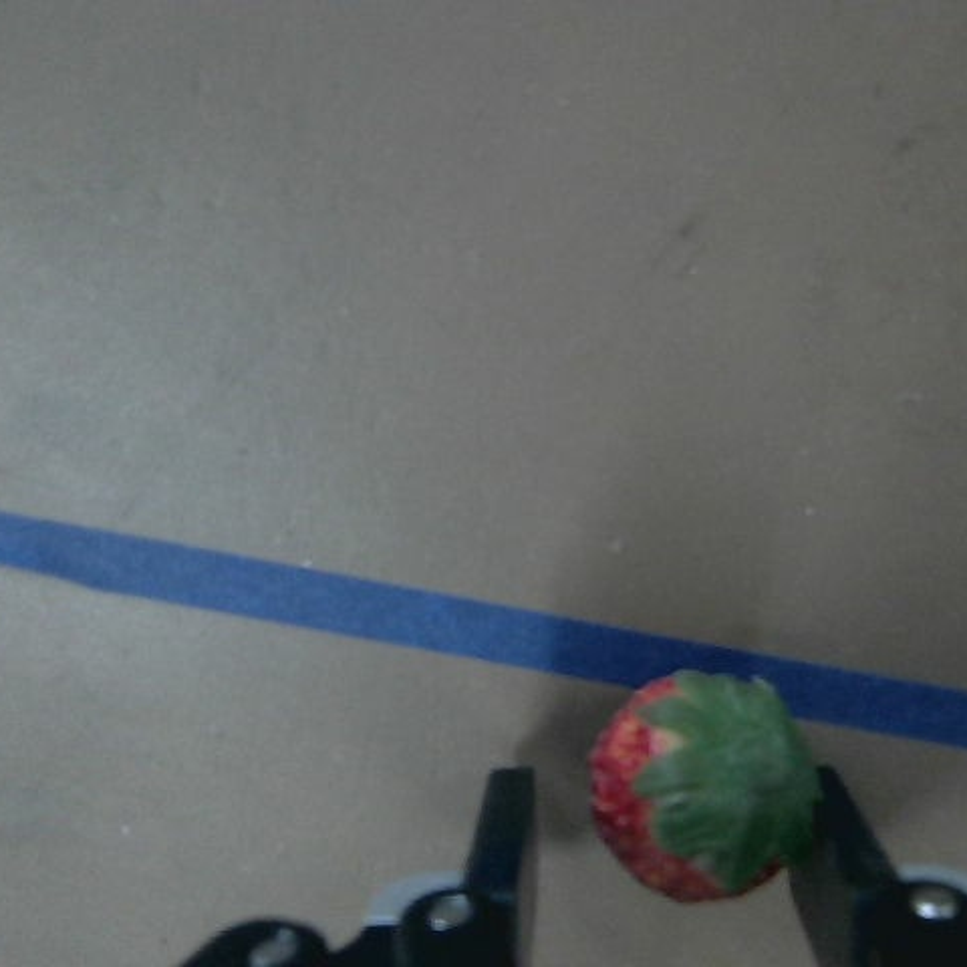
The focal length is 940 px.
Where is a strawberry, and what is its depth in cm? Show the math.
Location: (704, 784)
Opposite edges: (649, 683), (751, 887)
Span in the image = sqrt((751 - 649)**2 + (887 - 683)**2) = 228 px
Actual span ~ 3.0 cm
Distance = focal length * actual span / span in the image = 940 * 3.0 / 228 = 12.4 cm
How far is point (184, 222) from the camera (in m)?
0.131
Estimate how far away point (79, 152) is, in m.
0.128
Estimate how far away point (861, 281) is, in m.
0.132
